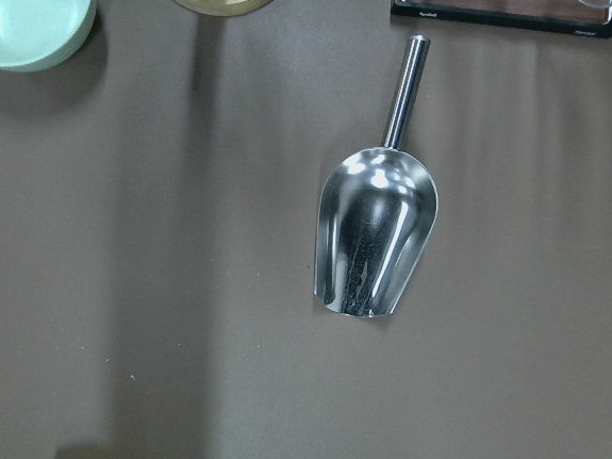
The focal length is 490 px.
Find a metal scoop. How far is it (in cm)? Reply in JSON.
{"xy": [379, 197], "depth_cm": 42.1}
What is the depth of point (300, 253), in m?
0.446
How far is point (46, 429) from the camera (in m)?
0.432
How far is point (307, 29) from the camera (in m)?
0.457
